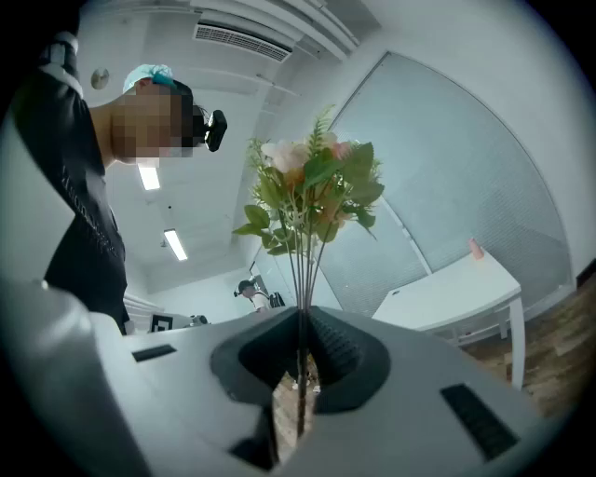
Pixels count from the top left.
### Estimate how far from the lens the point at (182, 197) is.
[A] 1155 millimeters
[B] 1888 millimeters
[B]

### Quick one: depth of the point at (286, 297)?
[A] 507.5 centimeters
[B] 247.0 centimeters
[B]

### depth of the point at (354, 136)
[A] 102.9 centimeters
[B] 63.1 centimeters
[A]

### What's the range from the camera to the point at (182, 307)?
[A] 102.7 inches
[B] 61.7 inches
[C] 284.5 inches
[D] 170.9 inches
[A]

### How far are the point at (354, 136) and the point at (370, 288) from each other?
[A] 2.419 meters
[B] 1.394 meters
[B]

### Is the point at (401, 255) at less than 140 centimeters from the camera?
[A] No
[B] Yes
[B]

